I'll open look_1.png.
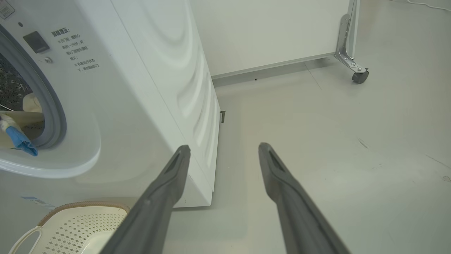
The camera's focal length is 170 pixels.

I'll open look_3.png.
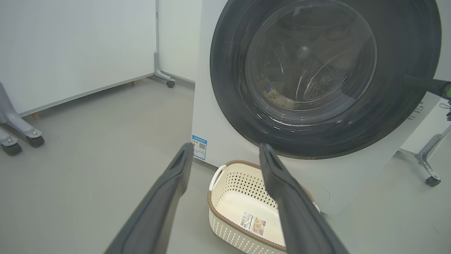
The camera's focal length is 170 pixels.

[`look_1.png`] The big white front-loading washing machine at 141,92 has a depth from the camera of 0.237 m.
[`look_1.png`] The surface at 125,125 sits 0.264 m from the camera.
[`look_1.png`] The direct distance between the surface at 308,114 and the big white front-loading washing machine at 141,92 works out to 0.605 m.
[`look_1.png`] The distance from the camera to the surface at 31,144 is 0.334 m.
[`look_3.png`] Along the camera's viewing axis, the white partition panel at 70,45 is 0.848 m out.
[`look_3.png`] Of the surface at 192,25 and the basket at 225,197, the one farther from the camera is the surface at 192,25.
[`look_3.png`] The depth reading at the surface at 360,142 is 0.399 m.
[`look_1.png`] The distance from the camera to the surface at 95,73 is 0.206 m.
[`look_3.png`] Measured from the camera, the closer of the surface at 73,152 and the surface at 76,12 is the surface at 73,152.
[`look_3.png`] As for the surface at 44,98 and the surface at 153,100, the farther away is the surface at 153,100.
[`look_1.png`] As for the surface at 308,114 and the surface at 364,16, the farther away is the surface at 364,16.
